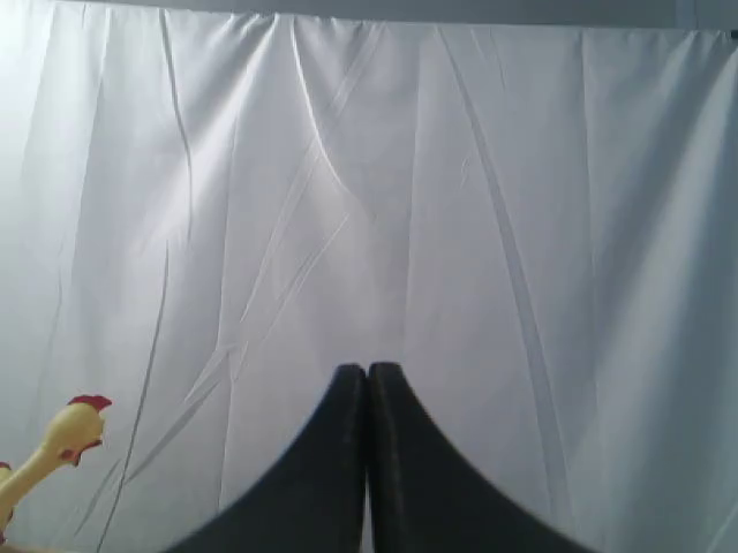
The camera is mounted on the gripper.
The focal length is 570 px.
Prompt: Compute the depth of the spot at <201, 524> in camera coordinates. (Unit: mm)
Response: Roughly 792 mm.

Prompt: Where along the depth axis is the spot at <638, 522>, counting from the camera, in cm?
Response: That's 71.3 cm.

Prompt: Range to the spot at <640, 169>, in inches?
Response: 28.7 in, roughly.

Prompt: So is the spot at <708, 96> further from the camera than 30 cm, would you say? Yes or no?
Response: yes

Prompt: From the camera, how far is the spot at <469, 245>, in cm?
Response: It's about 74.8 cm away.

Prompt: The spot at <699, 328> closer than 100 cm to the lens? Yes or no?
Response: yes

